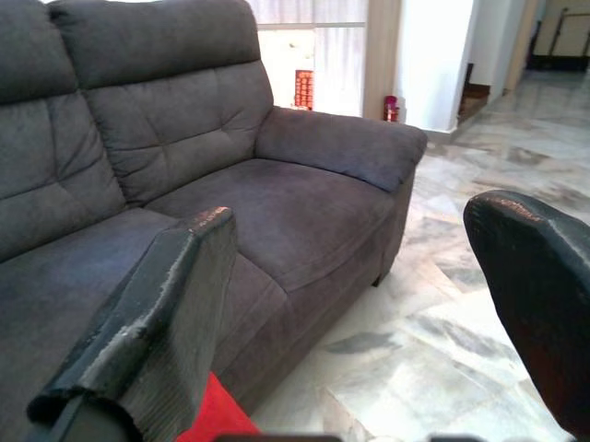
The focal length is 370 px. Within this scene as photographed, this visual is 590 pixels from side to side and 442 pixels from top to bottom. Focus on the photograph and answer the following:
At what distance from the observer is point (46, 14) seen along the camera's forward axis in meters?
0.887

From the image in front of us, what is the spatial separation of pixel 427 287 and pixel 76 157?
3.825ft

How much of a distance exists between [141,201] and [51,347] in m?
0.527

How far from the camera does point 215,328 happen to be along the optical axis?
8.3 centimetres

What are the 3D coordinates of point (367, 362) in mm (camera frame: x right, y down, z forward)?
(215, 419, 1041)

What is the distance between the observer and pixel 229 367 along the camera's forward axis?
0.656 metres

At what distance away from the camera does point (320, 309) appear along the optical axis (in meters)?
0.886

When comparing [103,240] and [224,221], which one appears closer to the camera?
[224,221]

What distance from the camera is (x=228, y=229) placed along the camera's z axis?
88 millimetres

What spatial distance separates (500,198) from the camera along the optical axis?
83 millimetres

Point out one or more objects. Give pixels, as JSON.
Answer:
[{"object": "pillow", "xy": [213, 416]}]

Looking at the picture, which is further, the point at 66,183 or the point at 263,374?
the point at 66,183

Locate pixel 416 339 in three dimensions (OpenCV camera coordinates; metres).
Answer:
(0.378, 0.377, 1.111)

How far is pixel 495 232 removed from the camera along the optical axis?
8.4cm

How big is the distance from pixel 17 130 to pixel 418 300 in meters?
1.240

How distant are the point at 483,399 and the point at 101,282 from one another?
94.7cm

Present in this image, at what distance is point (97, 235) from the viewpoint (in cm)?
85.7

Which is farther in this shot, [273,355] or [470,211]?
[273,355]
